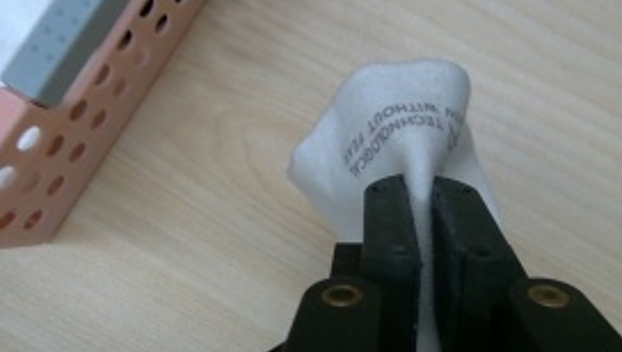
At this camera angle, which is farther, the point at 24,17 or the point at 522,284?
the point at 24,17

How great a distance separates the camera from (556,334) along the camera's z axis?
0.193 ft

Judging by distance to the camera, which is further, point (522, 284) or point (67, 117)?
point (67, 117)

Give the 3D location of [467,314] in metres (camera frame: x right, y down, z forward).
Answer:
(0.024, 0.022, 0.075)

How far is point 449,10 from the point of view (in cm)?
22.1

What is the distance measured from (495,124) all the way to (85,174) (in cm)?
17.6

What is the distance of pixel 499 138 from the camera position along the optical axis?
0.697 feet

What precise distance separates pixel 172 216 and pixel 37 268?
0.197 ft

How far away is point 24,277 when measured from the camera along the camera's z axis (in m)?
0.224

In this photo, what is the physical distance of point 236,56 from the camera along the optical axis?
0.227m

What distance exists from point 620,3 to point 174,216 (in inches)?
8.79

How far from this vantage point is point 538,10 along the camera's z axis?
21.8cm

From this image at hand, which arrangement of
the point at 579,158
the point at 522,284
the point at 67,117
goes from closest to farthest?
the point at 522,284
the point at 67,117
the point at 579,158

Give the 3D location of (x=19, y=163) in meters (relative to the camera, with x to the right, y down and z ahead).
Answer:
(-0.094, -0.004, 0.175)

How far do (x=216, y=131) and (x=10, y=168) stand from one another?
0.076 meters

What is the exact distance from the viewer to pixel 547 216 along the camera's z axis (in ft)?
0.678

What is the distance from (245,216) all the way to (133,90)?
2.72 inches

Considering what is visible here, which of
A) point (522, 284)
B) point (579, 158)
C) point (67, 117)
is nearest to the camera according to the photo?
point (522, 284)

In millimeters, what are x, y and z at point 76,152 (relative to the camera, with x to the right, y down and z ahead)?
(-90, -9, 206)

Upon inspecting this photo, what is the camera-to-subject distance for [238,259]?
0.711 feet

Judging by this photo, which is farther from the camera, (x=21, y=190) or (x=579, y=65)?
(x=579, y=65)

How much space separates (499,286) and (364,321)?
0.023 meters

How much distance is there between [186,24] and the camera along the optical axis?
22.5 centimetres
